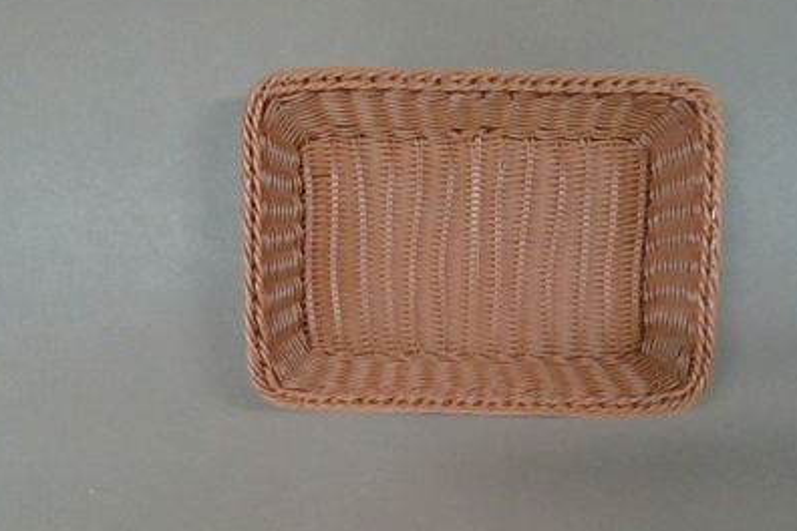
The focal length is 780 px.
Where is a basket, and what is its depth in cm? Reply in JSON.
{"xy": [475, 240], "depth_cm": 62.5}
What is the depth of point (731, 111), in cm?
61.7
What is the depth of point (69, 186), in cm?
62.7
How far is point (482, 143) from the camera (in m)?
0.615
